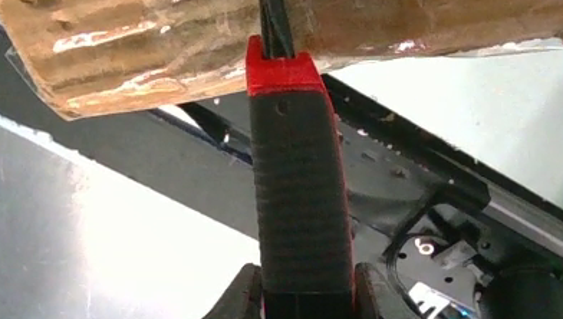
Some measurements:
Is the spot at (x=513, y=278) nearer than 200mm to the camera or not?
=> No.
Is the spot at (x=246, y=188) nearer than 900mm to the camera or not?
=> Yes.
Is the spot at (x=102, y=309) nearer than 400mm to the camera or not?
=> No.
